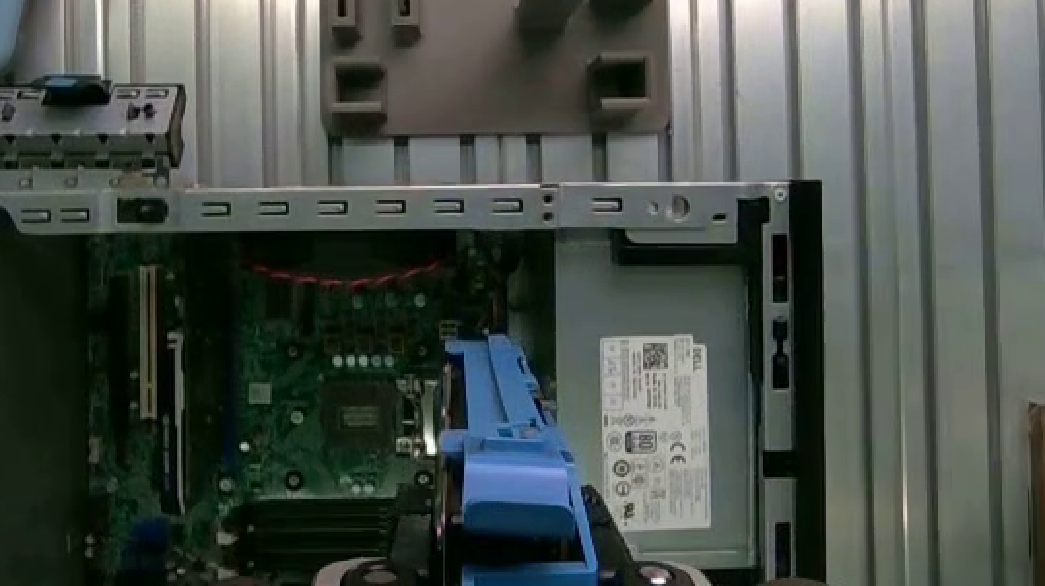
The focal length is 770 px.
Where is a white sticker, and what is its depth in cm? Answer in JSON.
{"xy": [657, 449], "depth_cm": 30.5}
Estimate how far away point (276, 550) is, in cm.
43.8
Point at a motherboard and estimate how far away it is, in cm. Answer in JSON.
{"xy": [265, 371], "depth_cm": 44.3}
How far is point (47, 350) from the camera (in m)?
0.38
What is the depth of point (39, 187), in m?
0.33
